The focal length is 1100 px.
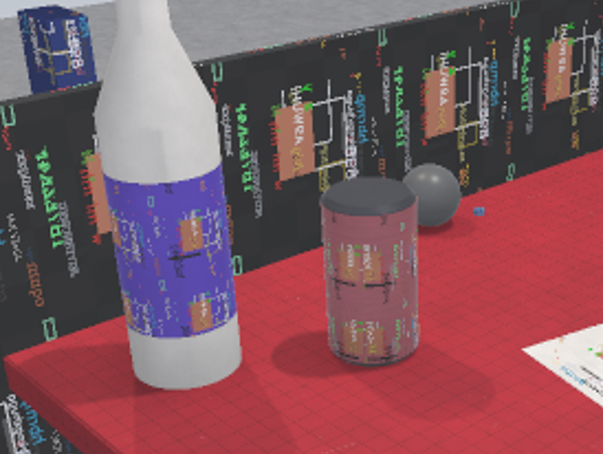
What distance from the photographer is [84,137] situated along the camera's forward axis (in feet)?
3.637

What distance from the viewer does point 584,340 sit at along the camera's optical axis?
0.794m

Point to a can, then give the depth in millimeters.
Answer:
(370,269), 746 millimeters

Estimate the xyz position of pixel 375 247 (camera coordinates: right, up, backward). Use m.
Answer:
(0.049, -0.014, -0.740)

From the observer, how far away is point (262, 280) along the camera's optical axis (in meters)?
0.924

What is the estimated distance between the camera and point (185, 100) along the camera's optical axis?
706 millimetres

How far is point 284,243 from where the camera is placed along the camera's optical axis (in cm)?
129.3

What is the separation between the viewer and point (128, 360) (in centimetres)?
81.2

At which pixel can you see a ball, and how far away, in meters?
(434, 195), 0.978 meters

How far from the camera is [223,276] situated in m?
0.758

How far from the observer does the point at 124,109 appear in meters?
0.701

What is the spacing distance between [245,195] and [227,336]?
1.574 ft

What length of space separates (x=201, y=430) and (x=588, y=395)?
260 millimetres

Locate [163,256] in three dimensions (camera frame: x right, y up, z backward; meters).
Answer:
(-0.088, -0.020, -0.731)

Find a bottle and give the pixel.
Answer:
[163, 181]
